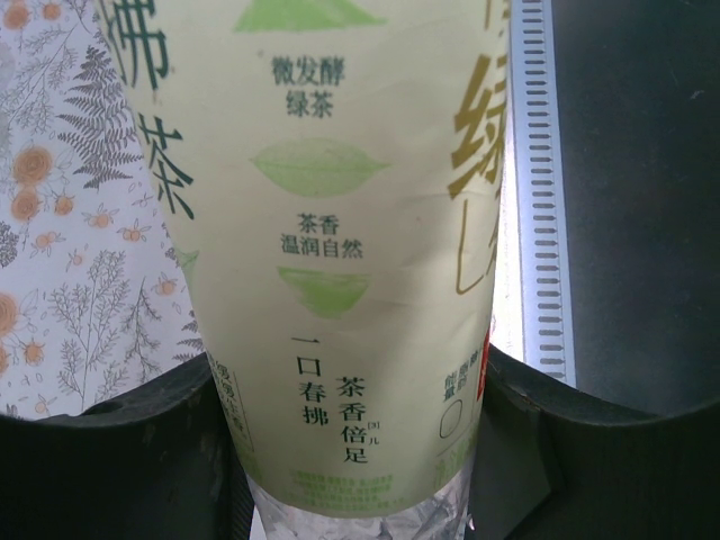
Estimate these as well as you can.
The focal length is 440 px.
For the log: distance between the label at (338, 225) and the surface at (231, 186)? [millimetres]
15 mm
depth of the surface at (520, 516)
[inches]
3.2 in
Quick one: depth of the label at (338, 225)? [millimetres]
58 mm
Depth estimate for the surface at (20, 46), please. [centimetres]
45.8 cm
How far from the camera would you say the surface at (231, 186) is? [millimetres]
57 mm
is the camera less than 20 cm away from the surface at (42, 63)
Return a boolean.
False
